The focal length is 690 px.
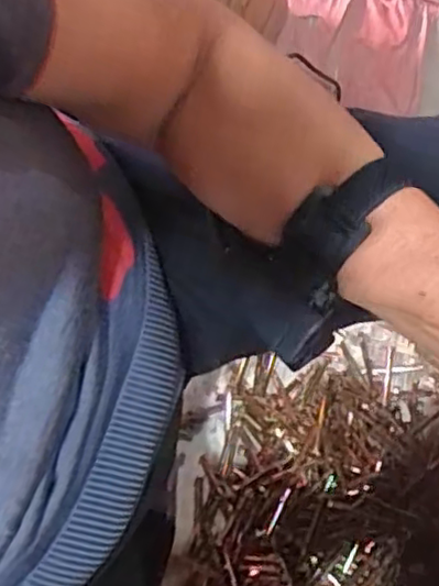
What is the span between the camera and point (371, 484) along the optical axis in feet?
2.541

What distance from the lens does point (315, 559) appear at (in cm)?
76.6

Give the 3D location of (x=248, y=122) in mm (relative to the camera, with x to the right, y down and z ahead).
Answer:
(15, -87, 345)

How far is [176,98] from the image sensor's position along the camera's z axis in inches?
13.95

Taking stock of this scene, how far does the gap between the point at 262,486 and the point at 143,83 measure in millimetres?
588

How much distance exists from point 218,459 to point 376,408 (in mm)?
196

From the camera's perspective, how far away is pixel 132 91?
32.8 cm

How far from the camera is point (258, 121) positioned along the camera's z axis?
34.4cm

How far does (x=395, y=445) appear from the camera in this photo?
31.00 inches

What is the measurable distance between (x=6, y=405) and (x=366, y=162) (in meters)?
0.205

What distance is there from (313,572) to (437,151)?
55.1 cm

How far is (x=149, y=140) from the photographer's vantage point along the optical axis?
1.284 feet

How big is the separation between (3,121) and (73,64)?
3.9cm

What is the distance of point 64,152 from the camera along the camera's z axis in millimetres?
350

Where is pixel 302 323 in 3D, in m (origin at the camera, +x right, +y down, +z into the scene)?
(0.043, 0.014, 0.348)

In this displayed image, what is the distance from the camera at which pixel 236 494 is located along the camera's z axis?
2.757 ft

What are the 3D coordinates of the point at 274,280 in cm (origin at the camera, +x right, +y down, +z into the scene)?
(3.2, -0.8, 38.4)

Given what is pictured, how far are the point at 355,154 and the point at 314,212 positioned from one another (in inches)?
1.53
